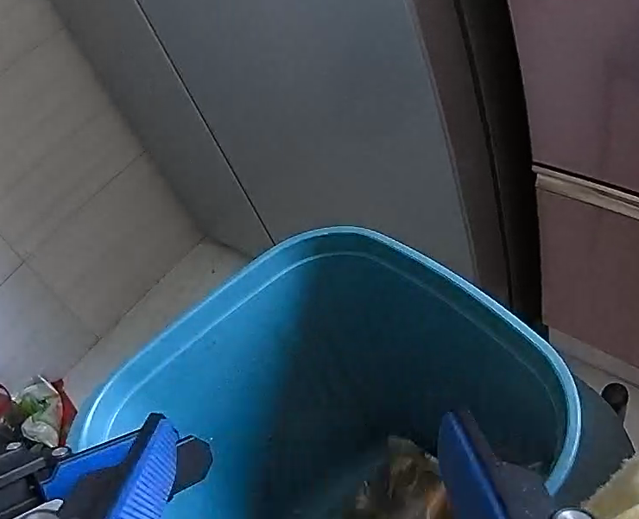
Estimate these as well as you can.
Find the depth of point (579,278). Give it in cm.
Approximately 66.7 centimetres.
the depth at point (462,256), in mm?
It's roughly 680 millimetres from the lens.
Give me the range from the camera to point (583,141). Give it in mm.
Maybe 526 millimetres.
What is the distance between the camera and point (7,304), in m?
I'd say 1.160 metres.
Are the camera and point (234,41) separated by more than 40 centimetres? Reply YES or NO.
YES.
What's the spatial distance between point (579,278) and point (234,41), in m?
Around 0.570 metres, point to point.
